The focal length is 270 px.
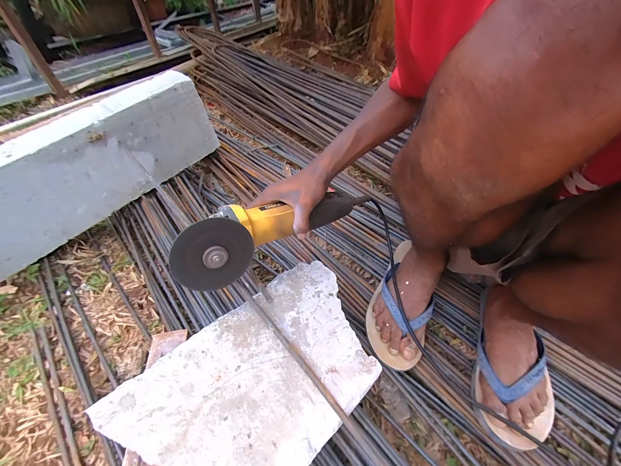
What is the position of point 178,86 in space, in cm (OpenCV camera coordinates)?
(-31.2, -34.5, 62.9)

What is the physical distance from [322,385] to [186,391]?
155mm

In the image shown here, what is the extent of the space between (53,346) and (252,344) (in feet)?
1.393

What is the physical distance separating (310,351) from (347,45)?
1.552 meters

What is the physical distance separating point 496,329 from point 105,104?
888 millimetres

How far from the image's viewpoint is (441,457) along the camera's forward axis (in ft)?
1.365

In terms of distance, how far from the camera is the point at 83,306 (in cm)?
54.5

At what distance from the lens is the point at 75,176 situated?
569 mm

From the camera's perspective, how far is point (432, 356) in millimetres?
484

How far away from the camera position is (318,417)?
29.7 cm

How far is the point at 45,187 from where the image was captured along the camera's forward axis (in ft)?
1.782

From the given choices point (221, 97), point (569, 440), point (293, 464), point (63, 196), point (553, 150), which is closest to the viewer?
point (553, 150)

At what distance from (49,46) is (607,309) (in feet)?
7.937

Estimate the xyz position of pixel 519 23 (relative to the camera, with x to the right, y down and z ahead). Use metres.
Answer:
(0.100, -0.100, 0.128)

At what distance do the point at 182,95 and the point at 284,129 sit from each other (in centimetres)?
50.2

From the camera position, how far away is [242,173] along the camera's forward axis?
80.6 centimetres

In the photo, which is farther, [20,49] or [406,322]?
[20,49]

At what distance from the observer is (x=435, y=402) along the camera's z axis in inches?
18.05

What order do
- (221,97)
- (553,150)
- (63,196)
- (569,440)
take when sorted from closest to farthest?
(553,150) → (569,440) → (63,196) → (221,97)

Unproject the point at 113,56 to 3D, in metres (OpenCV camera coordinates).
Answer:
(-1.228, -1.100, 1.662)

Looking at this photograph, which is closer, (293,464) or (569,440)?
(293,464)

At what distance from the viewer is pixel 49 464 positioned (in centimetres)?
39.0

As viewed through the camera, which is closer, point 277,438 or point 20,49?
point 277,438
